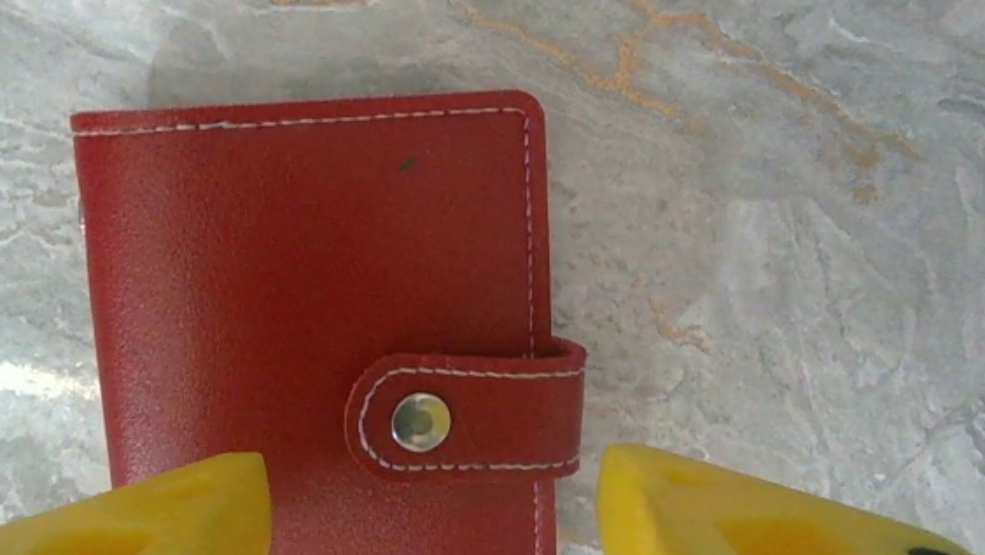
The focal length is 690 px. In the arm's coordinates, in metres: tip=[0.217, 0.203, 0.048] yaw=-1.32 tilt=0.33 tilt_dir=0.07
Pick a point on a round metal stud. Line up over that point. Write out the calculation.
Round metal stud: pixel (422, 419)
Going straight down, the gripper lands at: (427, 429)
Error right in the image ≈ 0.000 m
Error up in the image ≈ 0.002 m
Image right, in the arm's axes = (cos(yaw), sin(yaw)) = (cos(-1.32), sin(-1.32)) = (0.248, -0.969)
Image up, in the arm's axes = (-sin(yaw), cos(yaw)) = (0.969, 0.248)
Move = error right · image right + error up · image up = 0.000 · (0.248, -0.969) + 0.002 · (0.969, 0.248) = (0.002, 0.000) m
New position = tip + move = (0.217, 0.203) + (0.002, 0.000) = (0.219, 0.203) m
Length of the move = √(0.002² + 0.000²) = 0.002 m
Already lined up (within 0.02 m)? 0.002 < 0.02, so yes
